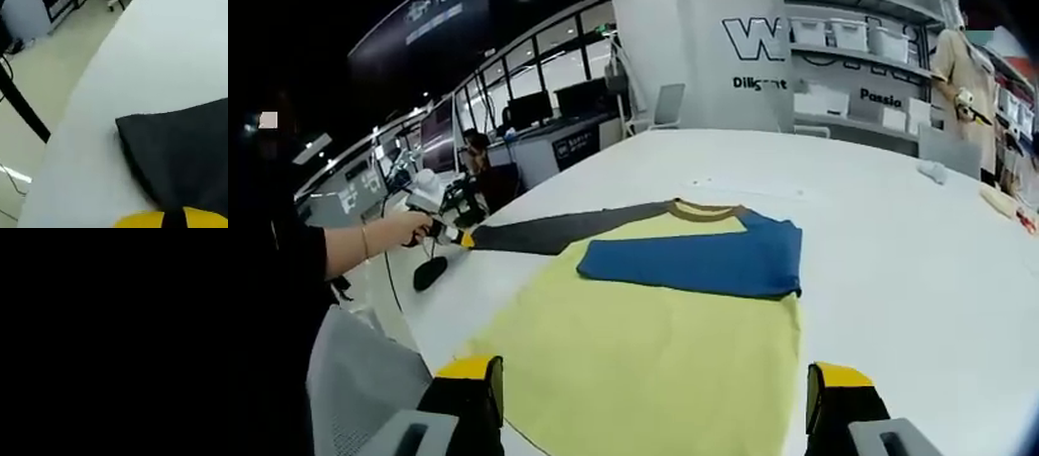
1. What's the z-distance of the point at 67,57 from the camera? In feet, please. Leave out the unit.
5.2
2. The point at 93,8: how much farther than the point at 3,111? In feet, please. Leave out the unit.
2.0
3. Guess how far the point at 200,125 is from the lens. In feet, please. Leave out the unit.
0.5
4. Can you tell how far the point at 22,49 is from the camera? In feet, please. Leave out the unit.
6.0
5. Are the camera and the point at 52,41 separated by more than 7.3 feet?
no
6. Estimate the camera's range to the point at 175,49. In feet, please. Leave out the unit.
0.7
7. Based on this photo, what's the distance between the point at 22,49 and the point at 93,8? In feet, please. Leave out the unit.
2.7
